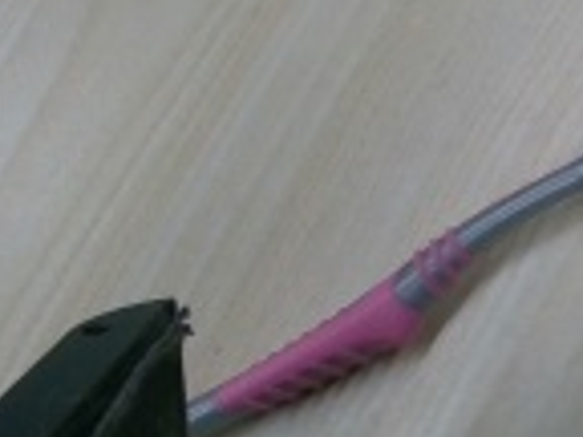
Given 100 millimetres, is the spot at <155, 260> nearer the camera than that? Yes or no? no
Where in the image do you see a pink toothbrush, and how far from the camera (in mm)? <354, 337>, 153 millimetres
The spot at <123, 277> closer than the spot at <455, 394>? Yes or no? no
